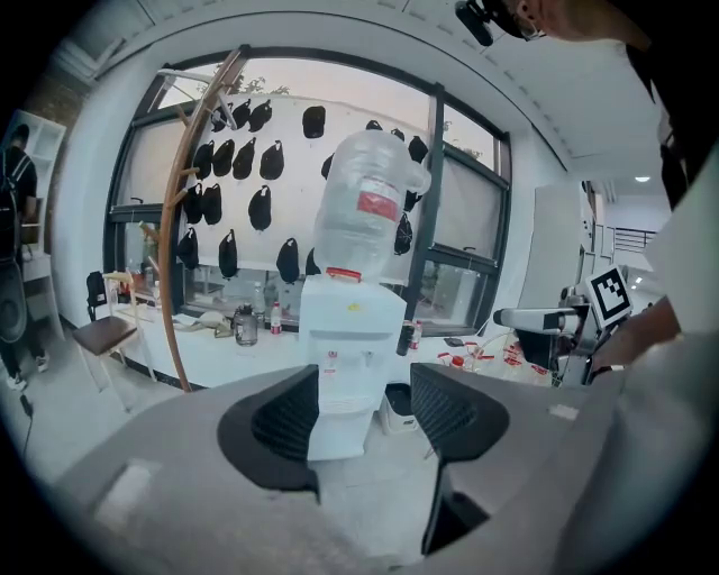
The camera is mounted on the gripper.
> How far away from the viewer does the dispenser at (348, 348) sit?
482 mm
> Pixel (220, 208) is how far from the camera?
818 mm
> Estimate the distance between the camera and pixel (283, 335).
989 mm
